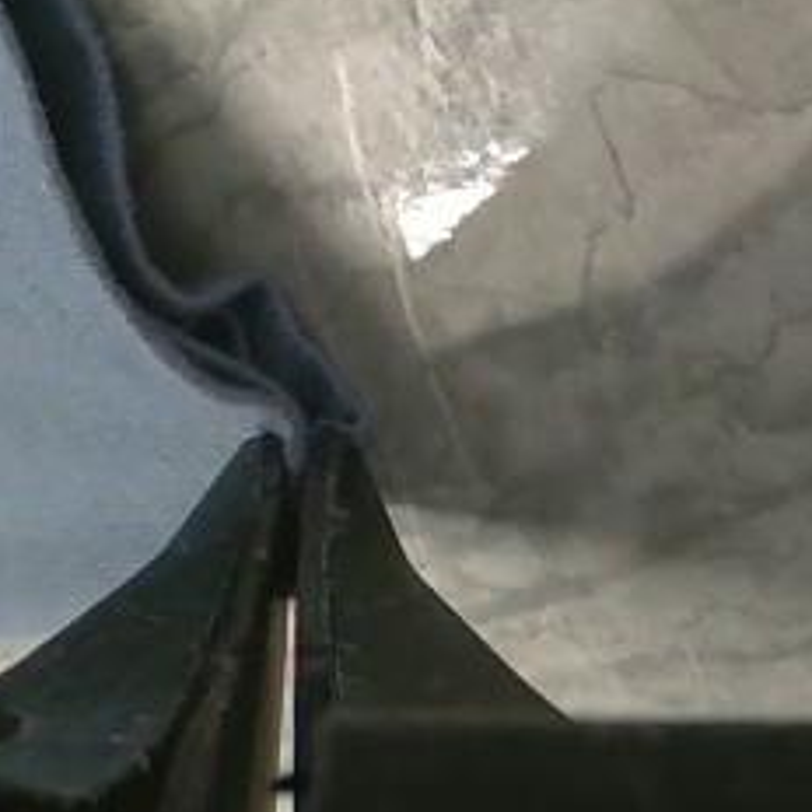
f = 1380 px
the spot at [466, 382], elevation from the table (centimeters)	0.0
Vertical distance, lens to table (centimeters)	9.7
